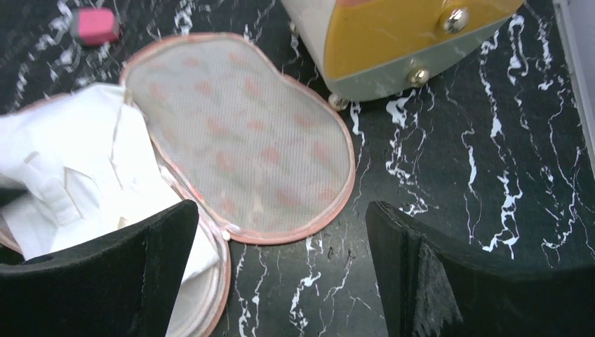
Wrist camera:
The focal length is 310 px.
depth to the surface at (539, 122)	0.38 m
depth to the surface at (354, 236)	0.33 m
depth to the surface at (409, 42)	0.27 m
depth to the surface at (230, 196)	0.34 m
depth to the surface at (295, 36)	0.42 m
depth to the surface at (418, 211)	0.34 m
